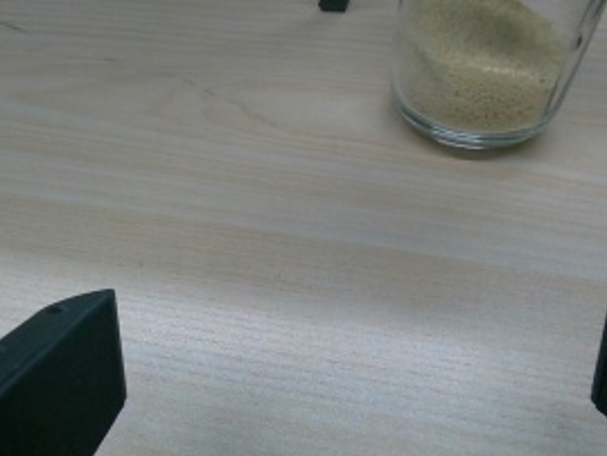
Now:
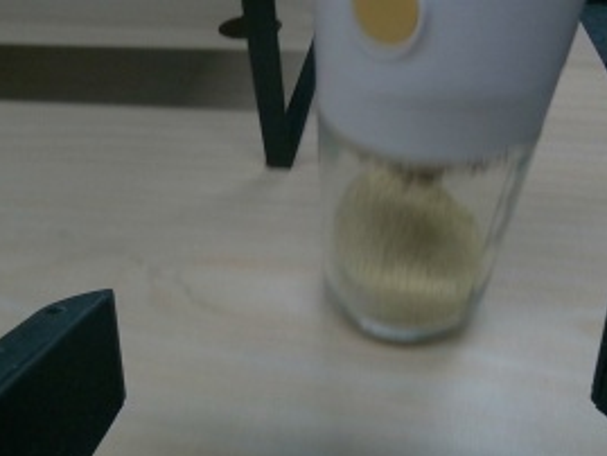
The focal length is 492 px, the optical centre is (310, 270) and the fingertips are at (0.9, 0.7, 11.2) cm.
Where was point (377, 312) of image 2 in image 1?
[453, 109]
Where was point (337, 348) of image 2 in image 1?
[404, 157]
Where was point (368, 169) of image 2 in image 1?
out of view
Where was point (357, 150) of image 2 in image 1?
out of view
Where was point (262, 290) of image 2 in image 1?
[323, 109]
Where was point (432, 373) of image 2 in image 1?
[502, 182]
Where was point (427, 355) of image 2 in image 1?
[497, 166]
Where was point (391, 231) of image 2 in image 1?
[472, 24]
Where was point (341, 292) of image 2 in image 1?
[410, 99]
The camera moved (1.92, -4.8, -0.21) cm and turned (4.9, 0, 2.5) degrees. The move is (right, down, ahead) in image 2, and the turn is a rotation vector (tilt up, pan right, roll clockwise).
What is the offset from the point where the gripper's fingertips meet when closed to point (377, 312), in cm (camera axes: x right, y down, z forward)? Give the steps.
Match in image 1: (453, 109)
Lens distortion: small
With the camera's turn undone = (453, 109) rotated by (-4.9, 0, -2.5) degrees = (443, 149)
Shift in y = 149 - 312 = -163 px
Pixels from centre = 149 - 270 = -121 px
Depth = (focal length * move down - pixels from centre * move ahead) / shift = (492 * (-4.8) - (-121) * (-0.21)) / (-163) = (-2361.6 - 25.41) / (-163) = -2387.01 / (-163) = 14.6 cm
Right of the camera = (x - centre x) * depth / focal length = (377 - 310) * 14.6 / 492 = 2.0 cm
Down from the camera = (y - centre y) * depth / focal length = (312 - 270) * 14.6 / 492 = 1.2 cm
From the fingertips = (right, down, depth) - fingertips = (2.0, 1.2, 14.6) - (0.9, 0.7, 11.2) = (1.1, 0.5, 3.4) cm
If I closed now, would that point be between the fingertips? no
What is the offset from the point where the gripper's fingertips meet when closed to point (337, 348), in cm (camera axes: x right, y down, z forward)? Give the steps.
Match in image 1: (404, 157)
Lens distortion: small
With the camera's turn undone = (404, 157) rotated by (-4.9, 0, -2.5) degrees = (398, 197)
Shift in y = 197 - 348 = -151 px
Pixels from centre = 197 - 270 = -73 px
Depth = (focal length * move down - pixels from centre * move ahead) / shift = (492 * (-4.8) - (-73) * (-0.21)) / (-151) = (-2361.6 - 15.33) / (-151) = -2376.93 / (-151) = 15.7 cm
Right of the camera = (x - centre x) * depth / focal length = (337 - 310) * 15.7 / 492 = 0.9 cm
Down from the camera = (y - centre y) * depth / focal length = (348 - 270) * 15.7 / 492 = 2.5 cm
From the fingertips = (right, down, depth) - fingertips = (0.9, 2.5, 15.7) - (0.9, 0.7, 11.2) = (0.0, 1.8, 4.5) cm
If I closed now, would that point be between the fingertips? no
